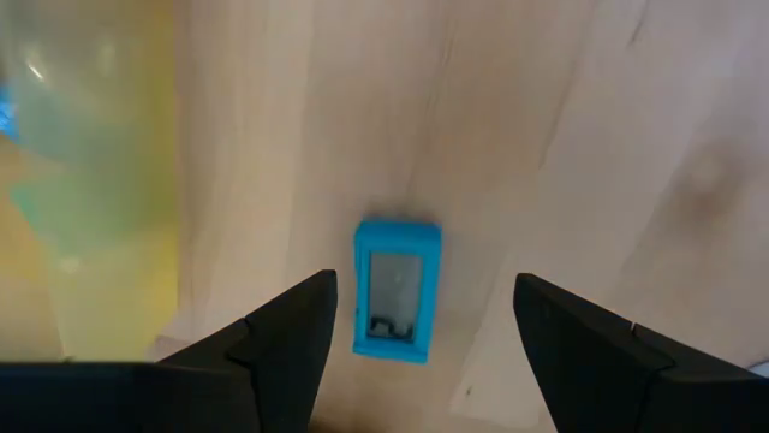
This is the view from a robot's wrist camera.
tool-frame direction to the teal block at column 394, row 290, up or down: down
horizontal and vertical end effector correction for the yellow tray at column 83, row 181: 4.8 inches to the left, 0.8 inches up
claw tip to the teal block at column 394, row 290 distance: 2.4 inches
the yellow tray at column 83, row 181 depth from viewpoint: 5.6 inches
